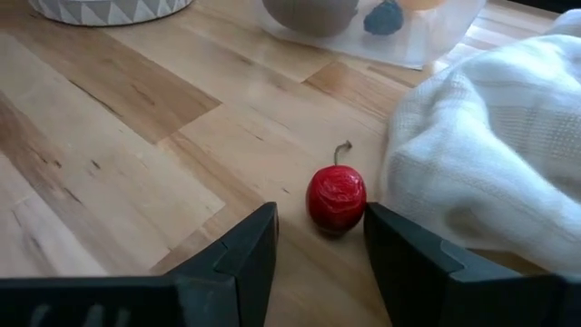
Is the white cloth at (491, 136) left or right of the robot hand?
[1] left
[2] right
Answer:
2
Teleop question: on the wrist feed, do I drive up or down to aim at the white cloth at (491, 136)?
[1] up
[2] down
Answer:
1
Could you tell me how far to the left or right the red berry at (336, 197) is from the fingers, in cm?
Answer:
0.3 centimeters right
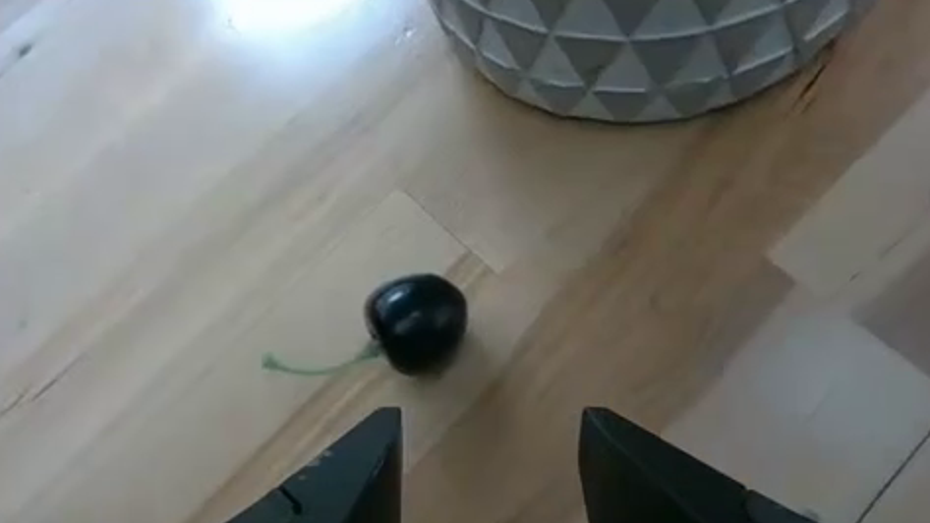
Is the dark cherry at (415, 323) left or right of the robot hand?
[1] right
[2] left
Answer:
2
